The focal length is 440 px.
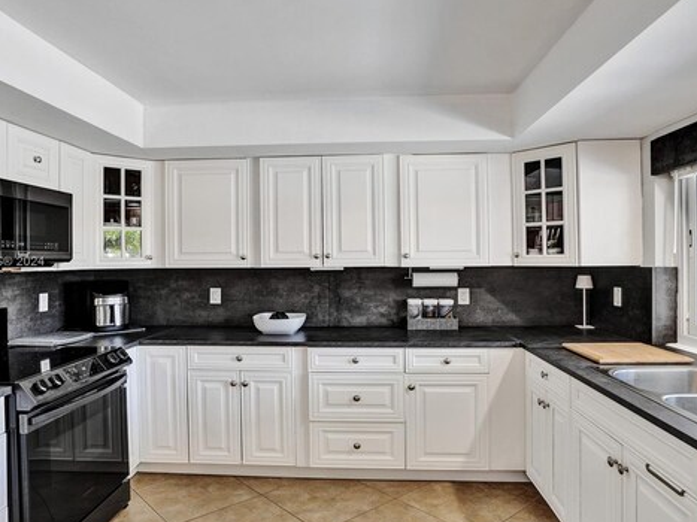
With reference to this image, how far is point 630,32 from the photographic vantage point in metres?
1.47

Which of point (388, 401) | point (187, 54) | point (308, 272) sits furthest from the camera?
point (308, 272)

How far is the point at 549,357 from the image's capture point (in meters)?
2.29

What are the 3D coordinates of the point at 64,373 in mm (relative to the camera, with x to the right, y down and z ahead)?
(-1285, 510, 1942)

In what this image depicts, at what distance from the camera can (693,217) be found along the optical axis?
8.01ft

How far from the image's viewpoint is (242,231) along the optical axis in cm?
299

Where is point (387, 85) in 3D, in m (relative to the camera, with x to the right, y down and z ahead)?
(0.22, -1.00, 2.52)

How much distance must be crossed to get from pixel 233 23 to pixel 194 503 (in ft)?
8.15

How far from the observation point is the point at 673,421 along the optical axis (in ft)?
4.57

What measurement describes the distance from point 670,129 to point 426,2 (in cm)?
159

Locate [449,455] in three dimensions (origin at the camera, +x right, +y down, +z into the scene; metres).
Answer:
(0.60, 1.16, 2.66)

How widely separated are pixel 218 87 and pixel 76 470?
2100 millimetres

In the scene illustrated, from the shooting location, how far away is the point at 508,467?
2.66 m

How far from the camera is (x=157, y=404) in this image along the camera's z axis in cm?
272

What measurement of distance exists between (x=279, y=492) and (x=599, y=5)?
2812 millimetres

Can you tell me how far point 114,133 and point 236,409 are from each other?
178 centimetres

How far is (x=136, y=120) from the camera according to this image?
8.79 feet

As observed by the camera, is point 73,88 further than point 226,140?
No

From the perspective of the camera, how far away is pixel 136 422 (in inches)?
106

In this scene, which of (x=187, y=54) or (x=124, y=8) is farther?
(x=187, y=54)

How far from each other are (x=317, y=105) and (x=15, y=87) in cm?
153

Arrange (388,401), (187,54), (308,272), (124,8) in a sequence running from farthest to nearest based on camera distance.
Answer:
(308,272), (388,401), (187,54), (124,8)

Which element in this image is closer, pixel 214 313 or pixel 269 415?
pixel 269 415
